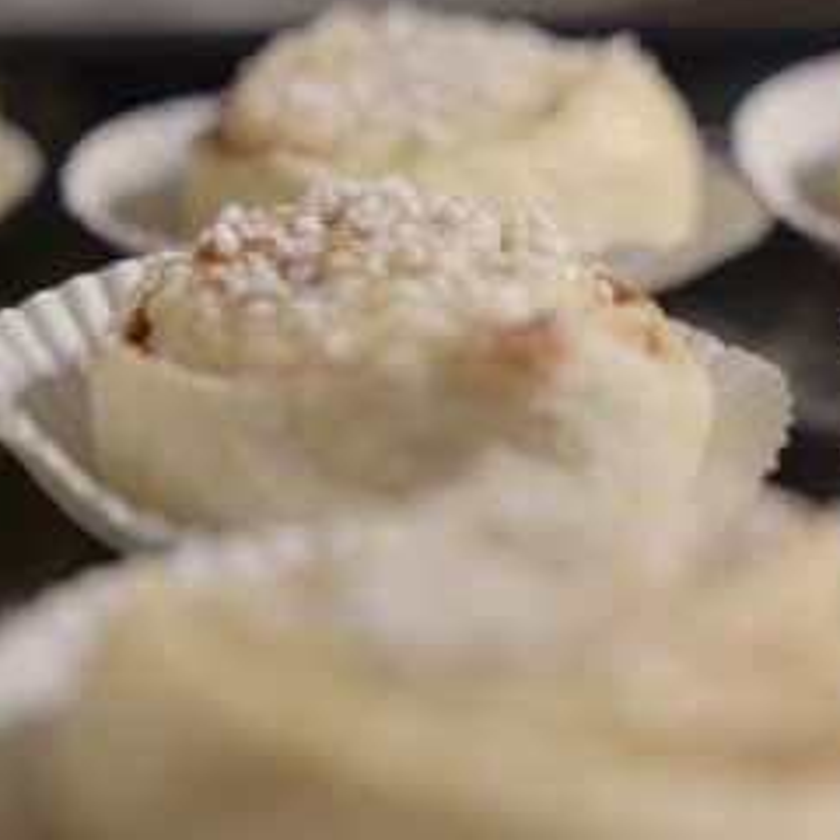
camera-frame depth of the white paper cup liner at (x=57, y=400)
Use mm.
Its depth is about 388mm.
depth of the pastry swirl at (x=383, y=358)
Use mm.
Its depth is about 346mm.
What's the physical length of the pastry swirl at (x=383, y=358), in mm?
around 70mm
